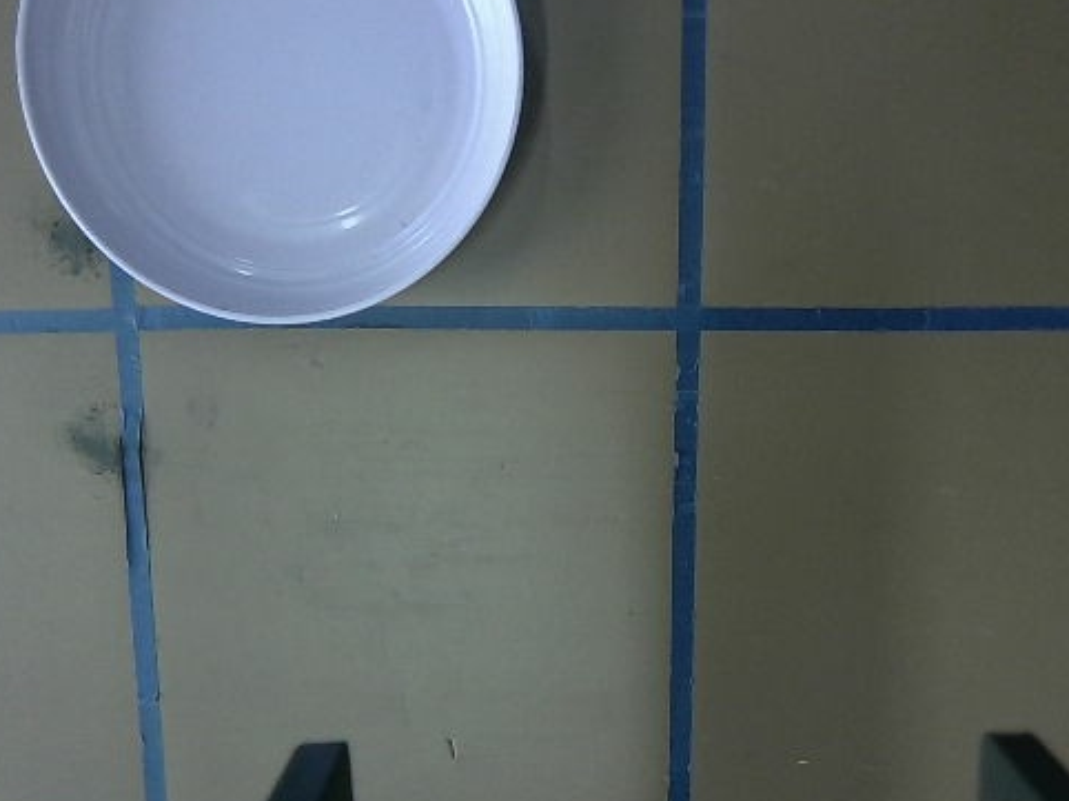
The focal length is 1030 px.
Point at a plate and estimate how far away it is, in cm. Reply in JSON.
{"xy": [269, 52], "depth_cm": 41.7}
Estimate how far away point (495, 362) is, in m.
0.434
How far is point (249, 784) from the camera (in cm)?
47.0
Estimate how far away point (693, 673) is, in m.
0.451
